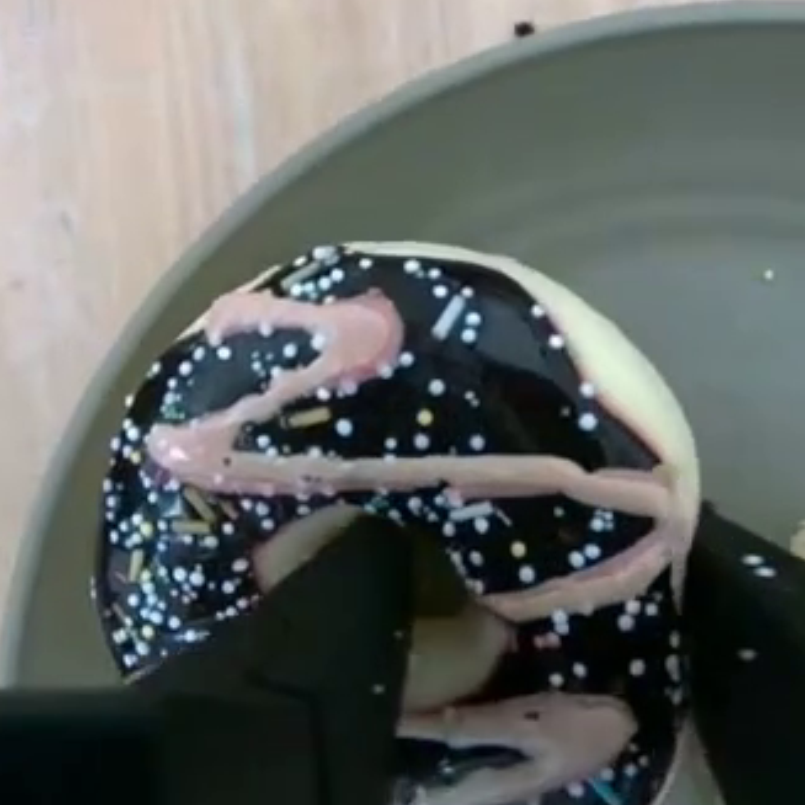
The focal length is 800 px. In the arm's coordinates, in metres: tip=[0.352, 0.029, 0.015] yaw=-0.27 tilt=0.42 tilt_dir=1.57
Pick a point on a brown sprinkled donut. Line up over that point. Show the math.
Brown sprinkled donut: at (404, 478)
Spot straight below the gripper: (537, 529)
Gap right in the picture ≈ -0.014 m
Gap up in the picture ≈ 0.009 m
Picture right, in the arm's axes = (cos(yaw), sin(yaw)) = (cos(-0.27), sin(-0.27)) = (0.964, -0.267)
Picture up, in the arm's axes = (-sin(yaw), cos(yaw)) = (0.267, 0.964)
Move = gap right × picture right + gap up × picture up = -0.014 × (0.964, -0.267) + 0.009 × (0.267, 0.964) = (-0.011, 0.012) m
New position = tip + move = (0.352, 0.029) + (-0.011, 0.012) = (0.341, 0.041) m
Length of the move = √((-0.011)² + 0.012²) = 0.016 m
Lined up already (within 0.02 m)? 0.016 < 0.02, so yes
